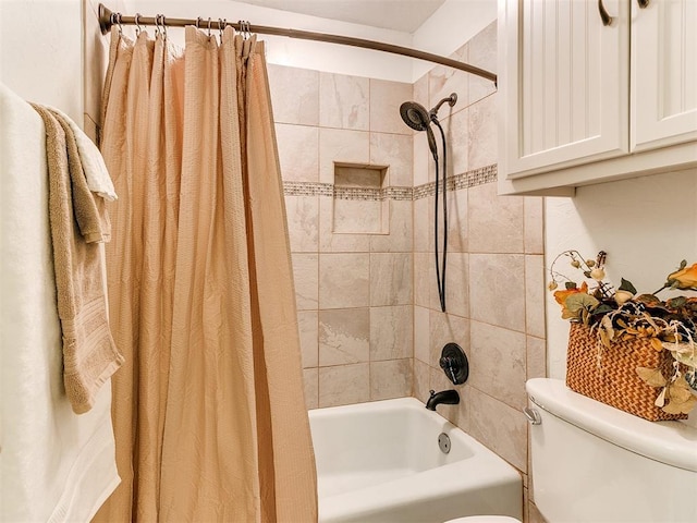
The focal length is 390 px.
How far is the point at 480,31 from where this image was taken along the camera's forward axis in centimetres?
167

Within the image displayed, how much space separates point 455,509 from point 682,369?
85 centimetres

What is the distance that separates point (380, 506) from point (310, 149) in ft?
5.19

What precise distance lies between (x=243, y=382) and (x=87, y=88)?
0.88 meters

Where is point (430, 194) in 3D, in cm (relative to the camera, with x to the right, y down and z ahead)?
(43, -35, 206)

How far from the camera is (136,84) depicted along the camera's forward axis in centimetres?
110

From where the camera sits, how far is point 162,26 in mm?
1167

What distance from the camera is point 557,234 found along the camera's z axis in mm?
1275

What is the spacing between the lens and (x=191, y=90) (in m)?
1.10

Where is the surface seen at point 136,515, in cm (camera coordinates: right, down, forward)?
(-56, 67, 104)

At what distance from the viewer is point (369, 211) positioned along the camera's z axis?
2.21 metres

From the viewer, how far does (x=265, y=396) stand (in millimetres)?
1147

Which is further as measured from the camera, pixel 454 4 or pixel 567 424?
pixel 454 4

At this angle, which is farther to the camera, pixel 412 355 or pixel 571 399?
pixel 412 355

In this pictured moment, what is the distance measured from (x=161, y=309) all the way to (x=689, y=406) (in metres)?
1.23

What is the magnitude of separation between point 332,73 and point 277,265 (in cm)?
137

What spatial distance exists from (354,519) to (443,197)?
1371 millimetres

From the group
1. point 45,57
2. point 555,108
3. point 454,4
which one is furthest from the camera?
point 454,4

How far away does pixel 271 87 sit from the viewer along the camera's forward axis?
195cm

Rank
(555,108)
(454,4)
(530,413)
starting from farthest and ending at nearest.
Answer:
(454,4), (530,413), (555,108)

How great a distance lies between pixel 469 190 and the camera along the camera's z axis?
175cm

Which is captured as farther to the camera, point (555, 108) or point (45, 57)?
point (555, 108)

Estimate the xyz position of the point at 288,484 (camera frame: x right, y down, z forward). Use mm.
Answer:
(-169, 621, 1097)
